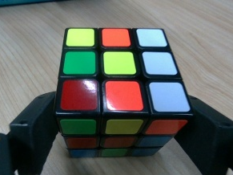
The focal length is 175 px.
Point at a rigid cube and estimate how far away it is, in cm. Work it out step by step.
Position in the image: (119, 86)
Edge pixels: (56, 92), (186, 92)
Apparent span = 186 - 56 = 130 px
Real span ≈ 4.7 cm
Distance from the camera = focal length * real span / apparent span = 175 * 4.7 / 130 = 6.3 cm
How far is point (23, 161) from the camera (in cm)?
6.5
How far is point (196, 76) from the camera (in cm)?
15.3
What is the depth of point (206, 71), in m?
0.157
